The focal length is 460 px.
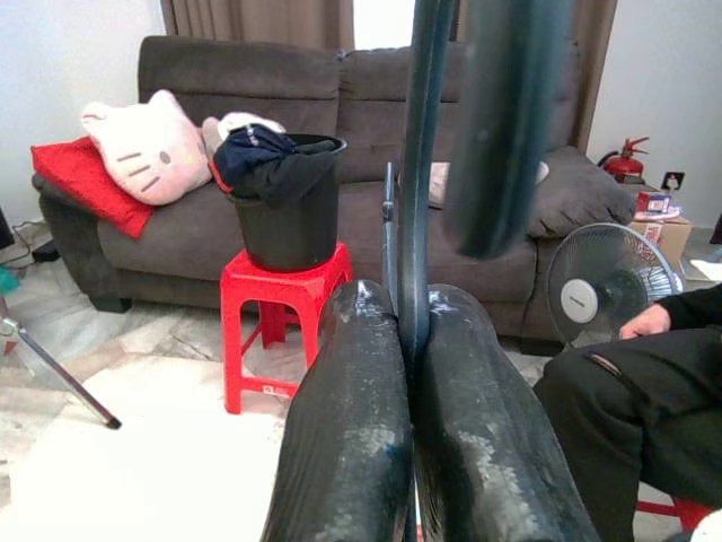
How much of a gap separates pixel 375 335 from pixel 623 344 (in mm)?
697

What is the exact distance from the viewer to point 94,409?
1.177m

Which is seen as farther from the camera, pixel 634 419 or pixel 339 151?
pixel 339 151

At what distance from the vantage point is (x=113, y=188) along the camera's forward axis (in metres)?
1.415

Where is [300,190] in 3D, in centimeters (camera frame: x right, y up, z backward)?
(-14.0, 17.1, -100.6)

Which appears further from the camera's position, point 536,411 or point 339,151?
point 339,151

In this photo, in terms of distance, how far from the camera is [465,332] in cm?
7.5

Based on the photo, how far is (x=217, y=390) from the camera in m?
1.320

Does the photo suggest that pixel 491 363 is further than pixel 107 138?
No

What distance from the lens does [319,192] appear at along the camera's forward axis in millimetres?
1050

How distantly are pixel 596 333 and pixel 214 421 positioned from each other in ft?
3.249

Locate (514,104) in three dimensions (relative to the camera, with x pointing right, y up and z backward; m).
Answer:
(0.023, 0.025, -0.071)

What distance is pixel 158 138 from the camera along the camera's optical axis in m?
1.473

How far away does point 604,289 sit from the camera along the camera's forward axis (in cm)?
108.4

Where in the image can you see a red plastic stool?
[281,309]

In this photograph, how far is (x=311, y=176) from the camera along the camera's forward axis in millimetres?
1005

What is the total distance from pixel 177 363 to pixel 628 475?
48.42 inches

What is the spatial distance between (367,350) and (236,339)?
115.8 centimetres
